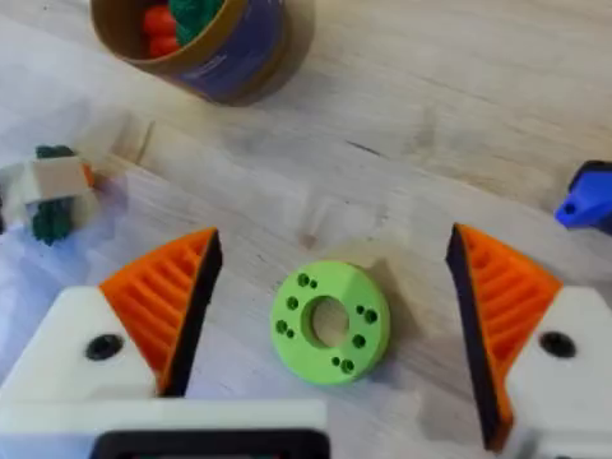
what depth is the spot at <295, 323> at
about 345 millimetres
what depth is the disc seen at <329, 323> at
about 352 millimetres
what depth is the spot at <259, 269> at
about 387 millimetres
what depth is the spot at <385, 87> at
about 371 millimetres
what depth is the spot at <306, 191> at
about 382 millimetres
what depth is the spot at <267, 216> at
about 393 millimetres
